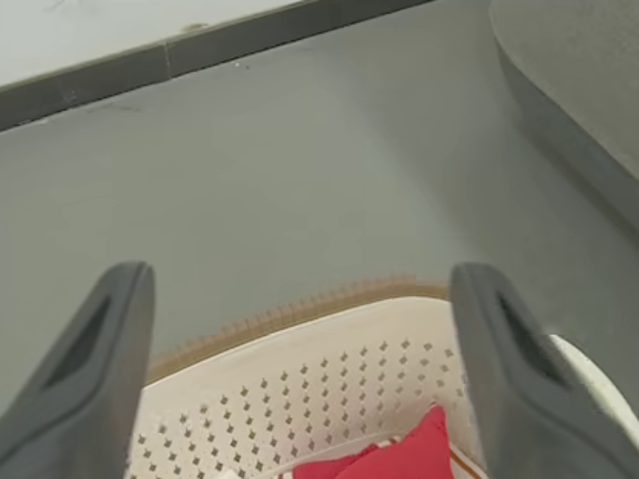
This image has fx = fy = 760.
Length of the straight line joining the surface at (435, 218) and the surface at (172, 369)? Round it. ~13 in
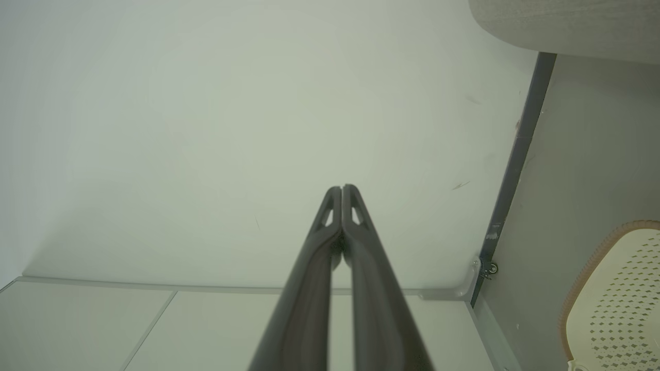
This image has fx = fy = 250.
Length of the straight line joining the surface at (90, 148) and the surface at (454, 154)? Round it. ~44 in
